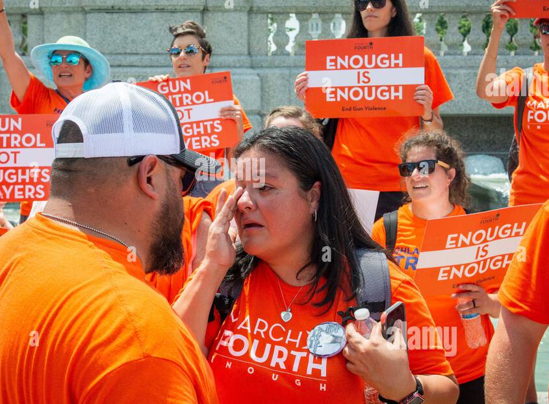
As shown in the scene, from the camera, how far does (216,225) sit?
2.74m

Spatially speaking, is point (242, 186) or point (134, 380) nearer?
point (134, 380)

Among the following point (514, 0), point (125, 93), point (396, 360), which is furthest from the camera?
point (514, 0)

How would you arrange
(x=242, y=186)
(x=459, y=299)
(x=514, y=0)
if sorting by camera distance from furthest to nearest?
(x=514, y=0) → (x=459, y=299) → (x=242, y=186)

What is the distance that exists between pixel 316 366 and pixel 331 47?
363 cm

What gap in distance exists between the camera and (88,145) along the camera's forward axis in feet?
5.92

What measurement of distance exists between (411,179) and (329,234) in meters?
1.66

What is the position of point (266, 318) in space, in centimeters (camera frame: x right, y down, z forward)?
(-3, 41, 268)

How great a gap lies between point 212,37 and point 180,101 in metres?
7.07

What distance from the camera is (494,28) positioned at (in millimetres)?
5701

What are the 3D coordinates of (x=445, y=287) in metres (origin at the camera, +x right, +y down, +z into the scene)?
(0.85, 0.42, 3.81)

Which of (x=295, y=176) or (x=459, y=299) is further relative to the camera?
(x=459, y=299)

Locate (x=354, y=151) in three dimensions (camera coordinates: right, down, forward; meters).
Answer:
(0.58, -0.37, 5.59)

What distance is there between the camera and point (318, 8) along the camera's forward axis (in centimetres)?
1260

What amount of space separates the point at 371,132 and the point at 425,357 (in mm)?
3184

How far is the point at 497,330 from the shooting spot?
2.96 metres

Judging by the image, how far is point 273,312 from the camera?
2.69 metres

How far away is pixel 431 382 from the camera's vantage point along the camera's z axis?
2.57 m

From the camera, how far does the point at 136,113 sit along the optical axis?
1.86 metres

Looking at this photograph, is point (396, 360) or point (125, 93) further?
point (396, 360)

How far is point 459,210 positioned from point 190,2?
9067 millimetres

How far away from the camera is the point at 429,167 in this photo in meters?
4.41

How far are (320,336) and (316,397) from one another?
204 millimetres
